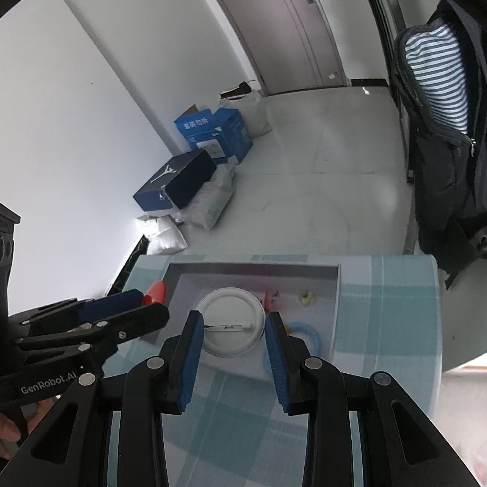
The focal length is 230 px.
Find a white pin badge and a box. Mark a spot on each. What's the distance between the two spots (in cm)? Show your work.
White pin badge: pixel (230, 322), depth: about 12.9 cm
Box: pixel (251, 269), depth: about 22.0 cm
Difference across the image: about 3.1 cm
Depth difference = 22.0 - 12.9 = 9.1 cm
Total distance = sqrt(difference across the image^2 + depth difference^2) = sqrt(3.1^2 + 9.1^2) = 9.6 cm
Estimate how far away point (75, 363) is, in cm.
8.2
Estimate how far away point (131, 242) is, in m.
1.09
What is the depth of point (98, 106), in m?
0.78
